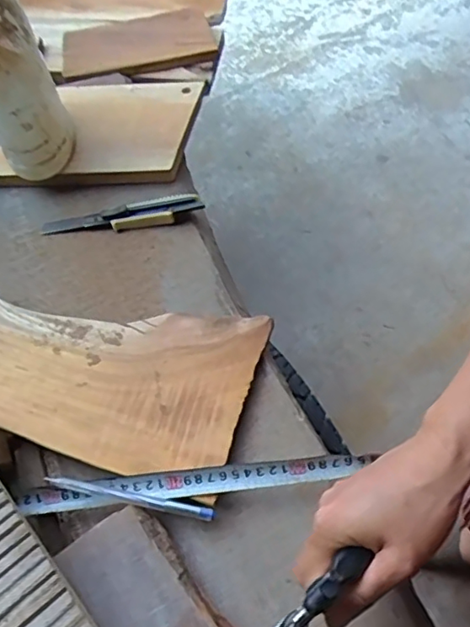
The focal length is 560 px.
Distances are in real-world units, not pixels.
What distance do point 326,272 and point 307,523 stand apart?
99.4 centimetres

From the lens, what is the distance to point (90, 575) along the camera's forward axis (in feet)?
1.35

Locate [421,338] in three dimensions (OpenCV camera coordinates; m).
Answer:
(0.426, 0.058, 1.282)

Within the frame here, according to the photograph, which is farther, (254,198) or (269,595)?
(254,198)

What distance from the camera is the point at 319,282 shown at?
1368 millimetres

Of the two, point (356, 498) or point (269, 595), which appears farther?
point (269, 595)

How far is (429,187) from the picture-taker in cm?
147.8

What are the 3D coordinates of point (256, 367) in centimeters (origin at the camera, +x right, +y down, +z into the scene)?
(2.0, 4.9, 51.6)

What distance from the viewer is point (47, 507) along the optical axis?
449mm

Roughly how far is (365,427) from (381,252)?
0.45 m

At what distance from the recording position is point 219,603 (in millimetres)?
417

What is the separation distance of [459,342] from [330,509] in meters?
1.03

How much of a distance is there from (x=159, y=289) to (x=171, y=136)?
8.90 inches

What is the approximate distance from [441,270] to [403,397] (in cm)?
33.9

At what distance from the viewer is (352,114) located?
5.518 feet

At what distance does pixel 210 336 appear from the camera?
53.5 centimetres

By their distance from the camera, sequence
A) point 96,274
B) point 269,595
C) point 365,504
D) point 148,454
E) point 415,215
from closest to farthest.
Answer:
point 365,504 → point 269,595 → point 148,454 → point 96,274 → point 415,215

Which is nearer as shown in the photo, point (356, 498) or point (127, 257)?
point (356, 498)

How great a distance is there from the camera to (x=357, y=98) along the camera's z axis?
1.72 meters

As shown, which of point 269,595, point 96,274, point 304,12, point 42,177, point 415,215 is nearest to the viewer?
point 269,595

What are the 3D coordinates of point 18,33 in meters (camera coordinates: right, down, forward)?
(-0.220, -0.286, 0.582)

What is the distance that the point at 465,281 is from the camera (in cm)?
133.8

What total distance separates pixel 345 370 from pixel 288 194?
550mm
